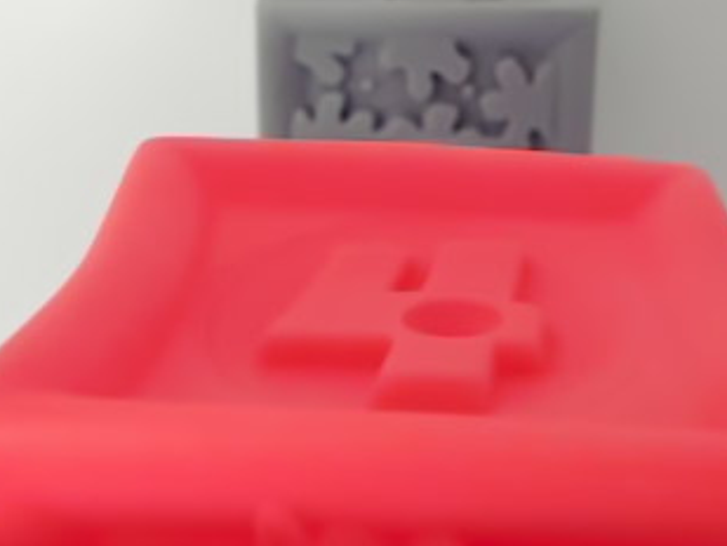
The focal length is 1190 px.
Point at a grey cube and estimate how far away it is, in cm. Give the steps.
Location: (384, 45)
Endpoints: (260, 41), (594, 56)
Span in the image = √((594 - 260)² + (56 - 41)²) = 334 px
Real span ≈ 5.3 cm
Distance from the camera = focal length × real span / span in the image = 1190 × 5.3 / 334 = 18.9 cm
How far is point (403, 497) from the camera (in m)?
0.068
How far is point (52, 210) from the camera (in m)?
0.250
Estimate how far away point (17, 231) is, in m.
0.252
